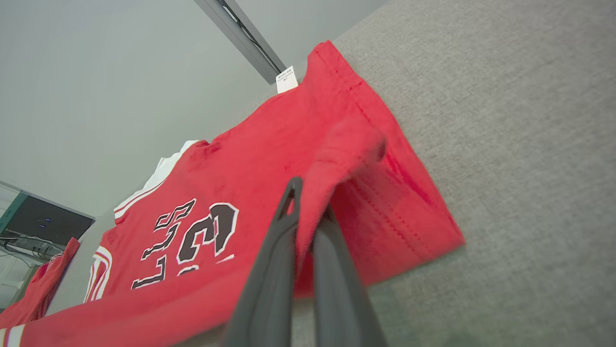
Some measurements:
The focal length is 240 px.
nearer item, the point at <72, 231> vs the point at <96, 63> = the point at <96, 63>
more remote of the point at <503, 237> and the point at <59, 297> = the point at <59, 297>
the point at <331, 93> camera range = 0.194 metres
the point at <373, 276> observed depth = 0.113 metres
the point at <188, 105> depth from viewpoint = 0.637 metres
